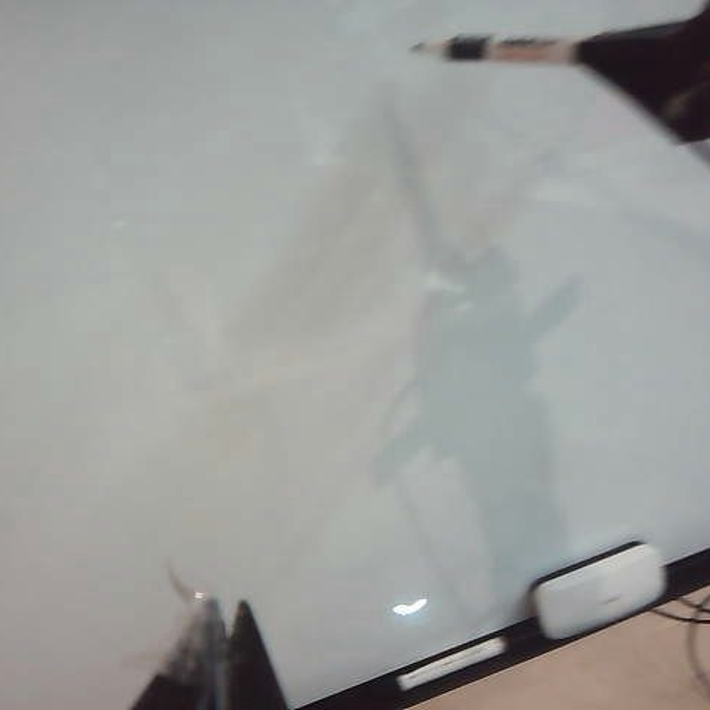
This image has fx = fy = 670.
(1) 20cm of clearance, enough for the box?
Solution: Yep
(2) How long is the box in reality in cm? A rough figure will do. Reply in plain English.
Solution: Probably 14cm.
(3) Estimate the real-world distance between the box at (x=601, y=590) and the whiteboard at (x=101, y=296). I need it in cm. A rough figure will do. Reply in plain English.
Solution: About 54cm apart.
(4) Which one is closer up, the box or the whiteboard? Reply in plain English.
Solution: Closer: the whiteboard
